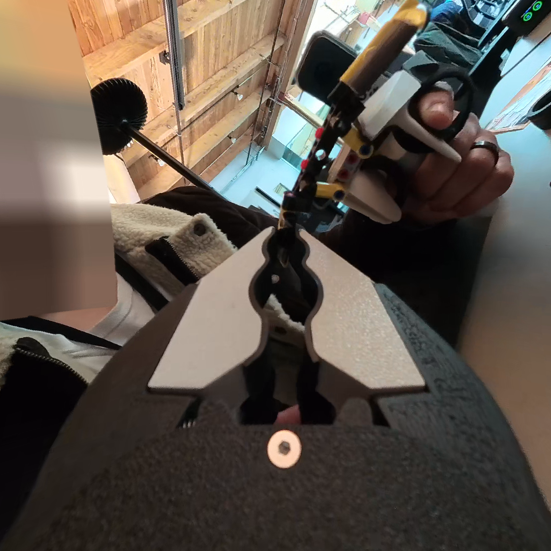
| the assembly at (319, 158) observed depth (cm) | 13 |
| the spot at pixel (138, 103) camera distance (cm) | 142 |
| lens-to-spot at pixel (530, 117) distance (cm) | 26 |
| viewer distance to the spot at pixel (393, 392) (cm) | 6 |
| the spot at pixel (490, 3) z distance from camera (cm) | 351 |
